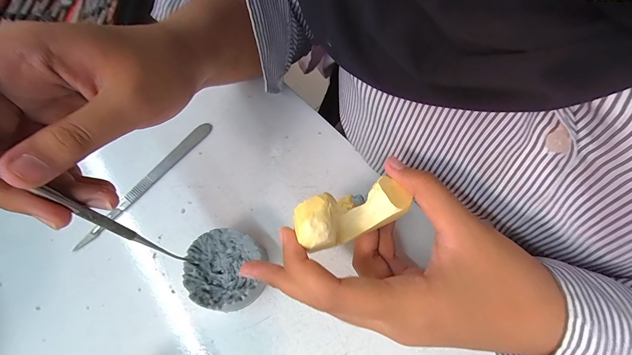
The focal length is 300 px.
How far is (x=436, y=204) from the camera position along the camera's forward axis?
0.156 metres

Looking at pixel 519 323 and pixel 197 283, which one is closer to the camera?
pixel 519 323

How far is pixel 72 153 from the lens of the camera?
0.411ft

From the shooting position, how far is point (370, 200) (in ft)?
0.547

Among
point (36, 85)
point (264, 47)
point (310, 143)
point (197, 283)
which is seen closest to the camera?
point (36, 85)

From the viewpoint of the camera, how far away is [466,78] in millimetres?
133

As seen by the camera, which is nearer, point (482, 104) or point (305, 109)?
point (482, 104)

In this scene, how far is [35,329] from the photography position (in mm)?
204

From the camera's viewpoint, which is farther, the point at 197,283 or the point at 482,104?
the point at 197,283

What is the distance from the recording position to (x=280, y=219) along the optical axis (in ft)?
0.757

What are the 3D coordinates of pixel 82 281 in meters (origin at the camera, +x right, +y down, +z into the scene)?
(-0.167, 0.074, 0.212)

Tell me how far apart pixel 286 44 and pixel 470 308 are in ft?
0.779

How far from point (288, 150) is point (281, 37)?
9.5 centimetres

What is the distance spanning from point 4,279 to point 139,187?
0.109 m

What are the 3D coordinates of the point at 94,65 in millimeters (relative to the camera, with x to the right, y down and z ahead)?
(-98, -50, 132)

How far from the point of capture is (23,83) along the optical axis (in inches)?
4.76

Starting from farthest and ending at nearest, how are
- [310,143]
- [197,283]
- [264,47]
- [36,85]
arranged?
[310,143] → [264,47] → [197,283] → [36,85]

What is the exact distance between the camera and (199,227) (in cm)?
23.0

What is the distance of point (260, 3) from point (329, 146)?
122 mm

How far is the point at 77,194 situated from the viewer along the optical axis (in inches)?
5.39

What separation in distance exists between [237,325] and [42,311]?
139mm

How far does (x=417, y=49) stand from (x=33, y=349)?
0.307 meters

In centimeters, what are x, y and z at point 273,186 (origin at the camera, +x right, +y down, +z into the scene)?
(-3.5, 0.7, 24.3)
